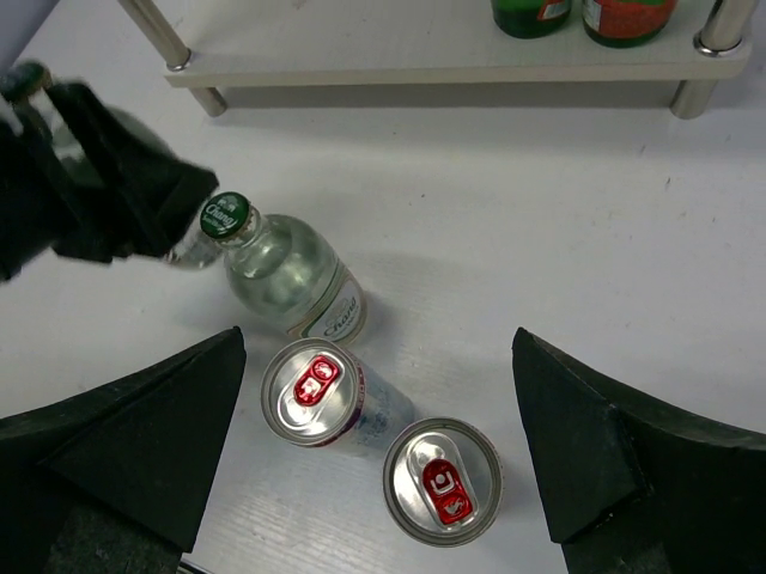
Along the tool axis, the dark green bottle seen at (515,20) sits beyond the tool tip by 30.1 centimeters.
The axial distance from the jaws to the steel shelf leg seen at (217,104) is 38.6 centimeters.
The can seen at (443,469) is located 7.9 centimeters from the end effector's fingertips.
With respect to the gripper tips, the lateral displacement of the dark green bottle seen at (515,20) is 9.6 centimeters to the right.
The arm's lateral step to align the jaws with the steel shelf leg seen at (217,104) is 18.6 centimeters to the left.
